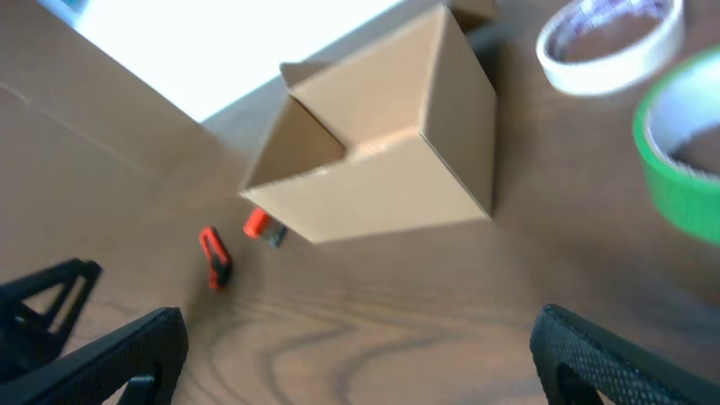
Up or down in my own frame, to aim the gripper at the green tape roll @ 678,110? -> Shift up.
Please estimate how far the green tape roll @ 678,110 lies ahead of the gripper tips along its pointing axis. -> The green tape roll @ 678,110 is 13.0 centimeters ahead.
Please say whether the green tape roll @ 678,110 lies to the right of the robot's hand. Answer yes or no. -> Yes.
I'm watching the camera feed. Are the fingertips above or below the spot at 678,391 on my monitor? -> In the image, the fingertips are above the spot at 678,391.
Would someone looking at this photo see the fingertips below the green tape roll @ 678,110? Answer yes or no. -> Yes.
